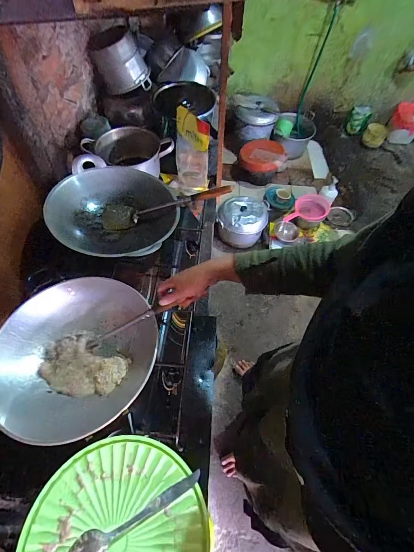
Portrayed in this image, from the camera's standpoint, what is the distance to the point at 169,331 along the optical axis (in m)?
0.805

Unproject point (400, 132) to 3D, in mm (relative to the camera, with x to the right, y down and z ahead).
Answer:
(1375, -1017, 2099)

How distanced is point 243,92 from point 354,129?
905 mm

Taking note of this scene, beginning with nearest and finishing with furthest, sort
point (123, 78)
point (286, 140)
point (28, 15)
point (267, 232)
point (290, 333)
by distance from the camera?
point (28, 15) < point (123, 78) < point (290, 333) < point (267, 232) < point (286, 140)

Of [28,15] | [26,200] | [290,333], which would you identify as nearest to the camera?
[28,15]

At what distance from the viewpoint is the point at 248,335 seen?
1.552 m

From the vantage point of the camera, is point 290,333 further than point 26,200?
Yes

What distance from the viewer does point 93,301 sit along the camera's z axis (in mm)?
719

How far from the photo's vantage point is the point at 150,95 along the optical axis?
1.355 metres

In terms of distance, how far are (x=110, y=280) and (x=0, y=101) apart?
0.482 m

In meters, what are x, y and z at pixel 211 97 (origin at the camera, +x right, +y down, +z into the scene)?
(0.020, -0.820, 1.363)

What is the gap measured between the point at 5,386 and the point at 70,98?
1.027 metres

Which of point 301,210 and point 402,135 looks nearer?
point 301,210

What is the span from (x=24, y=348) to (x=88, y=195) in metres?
0.469

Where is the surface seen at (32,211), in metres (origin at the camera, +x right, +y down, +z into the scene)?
(-0.511, -0.190, 0.867)

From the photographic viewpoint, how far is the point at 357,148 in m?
2.277

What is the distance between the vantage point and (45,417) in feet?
1.864

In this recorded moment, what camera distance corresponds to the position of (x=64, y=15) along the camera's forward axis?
60.6 cm

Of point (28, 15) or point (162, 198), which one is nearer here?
point (28, 15)

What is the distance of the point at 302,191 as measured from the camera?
2.144m

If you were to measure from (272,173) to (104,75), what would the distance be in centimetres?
126.3

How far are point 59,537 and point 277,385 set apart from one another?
1221 mm

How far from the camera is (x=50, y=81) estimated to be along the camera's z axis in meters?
0.984
